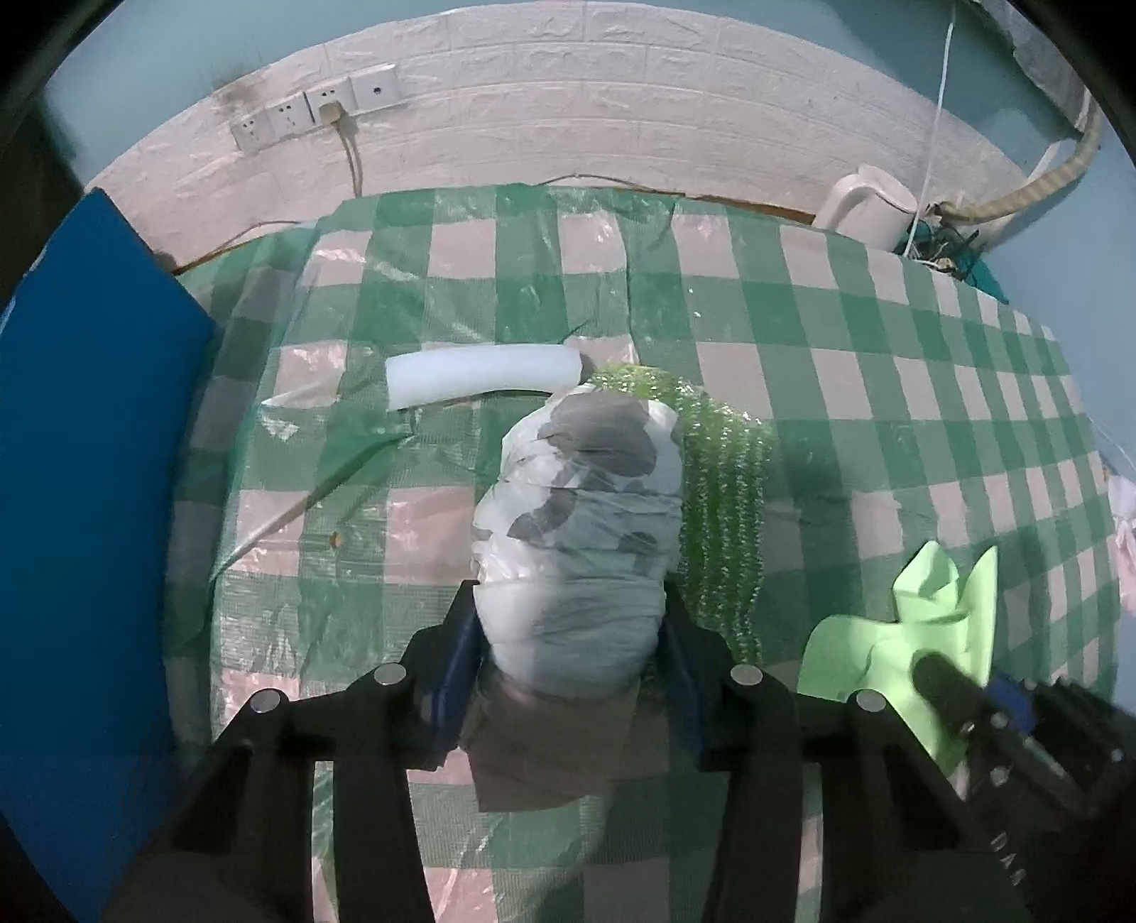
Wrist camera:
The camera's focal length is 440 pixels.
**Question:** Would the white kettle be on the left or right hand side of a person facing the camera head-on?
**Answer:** left

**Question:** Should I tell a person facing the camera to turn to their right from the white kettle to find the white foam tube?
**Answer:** yes

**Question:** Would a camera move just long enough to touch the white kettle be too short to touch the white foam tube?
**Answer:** no

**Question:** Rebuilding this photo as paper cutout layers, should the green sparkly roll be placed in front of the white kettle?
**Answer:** yes

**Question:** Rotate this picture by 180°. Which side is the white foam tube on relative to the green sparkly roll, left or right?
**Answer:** right

